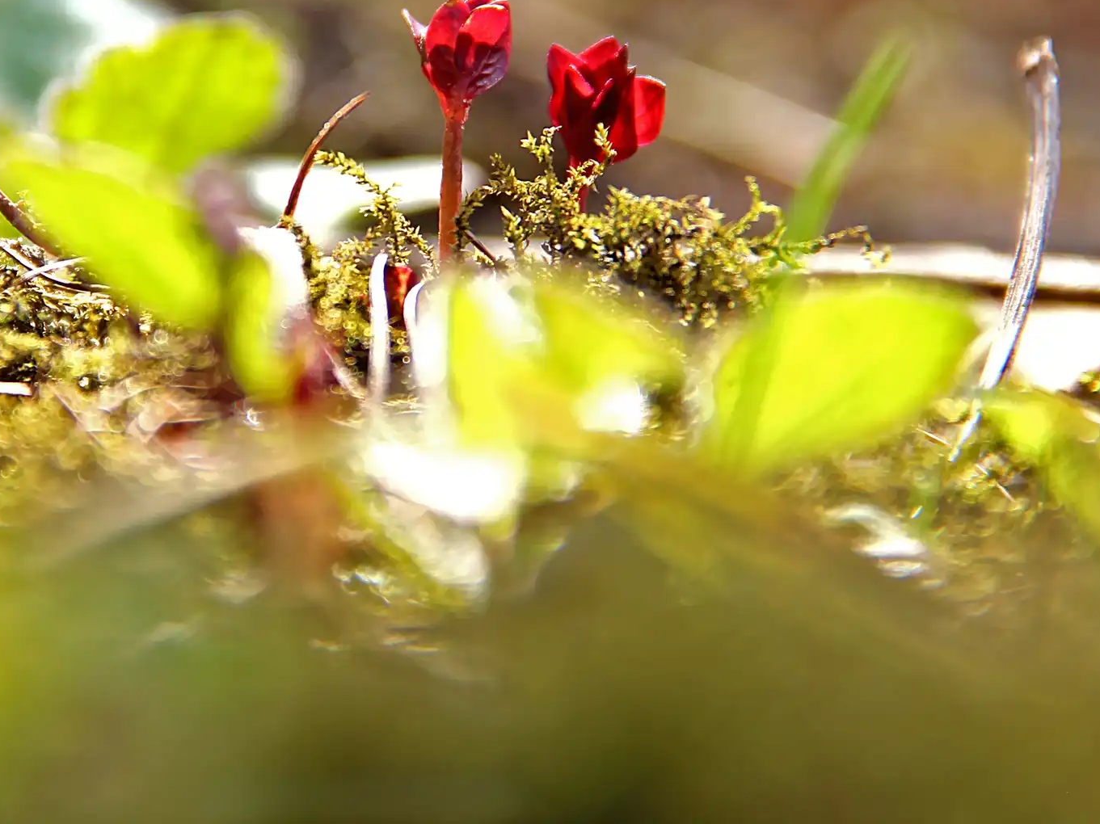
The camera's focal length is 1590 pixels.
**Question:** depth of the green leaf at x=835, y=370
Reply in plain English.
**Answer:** The green leaf at x=835, y=370 has a depth from the camera of 10.3 cm.

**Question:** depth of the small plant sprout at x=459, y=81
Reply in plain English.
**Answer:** The small plant sprout at x=459, y=81 has a depth from the camera of 14.0 cm.

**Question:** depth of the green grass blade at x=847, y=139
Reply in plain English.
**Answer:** The green grass blade at x=847, y=139 has a depth from the camera of 14.2 cm.

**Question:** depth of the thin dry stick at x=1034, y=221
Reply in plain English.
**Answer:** The thin dry stick at x=1034, y=221 has a depth from the camera of 14.2 cm.

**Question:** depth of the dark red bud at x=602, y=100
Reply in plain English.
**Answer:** The dark red bud at x=602, y=100 has a depth from the camera of 14.2 cm.

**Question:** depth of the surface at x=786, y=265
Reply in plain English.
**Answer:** The surface at x=786, y=265 has a depth from the camera of 14.2 cm.

